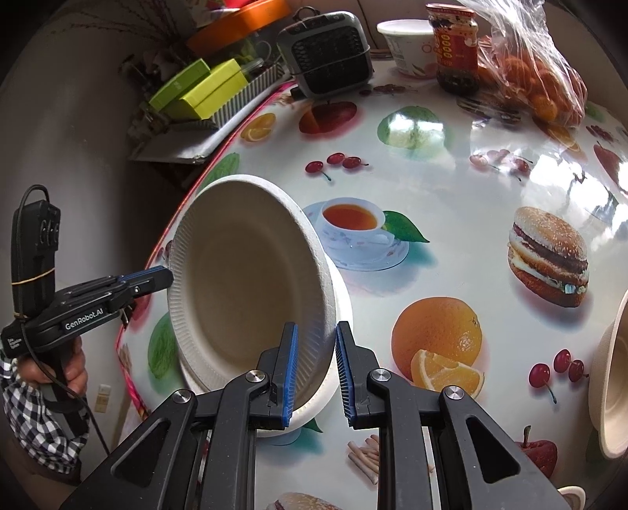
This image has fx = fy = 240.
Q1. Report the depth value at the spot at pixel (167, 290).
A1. Approximately 19.2 centimetres.

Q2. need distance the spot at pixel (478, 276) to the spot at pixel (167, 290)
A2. Approximately 25.7 centimetres.

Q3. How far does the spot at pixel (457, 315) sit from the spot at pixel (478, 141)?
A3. Approximately 18.6 centimetres.

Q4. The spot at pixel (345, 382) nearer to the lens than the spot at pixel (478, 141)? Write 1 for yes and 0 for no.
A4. 1

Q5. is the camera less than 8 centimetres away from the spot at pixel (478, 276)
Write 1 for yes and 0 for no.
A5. 0

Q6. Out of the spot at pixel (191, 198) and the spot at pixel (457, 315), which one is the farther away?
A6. The spot at pixel (191, 198).

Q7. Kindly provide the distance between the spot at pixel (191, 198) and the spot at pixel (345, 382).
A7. Approximately 34.6 centimetres.

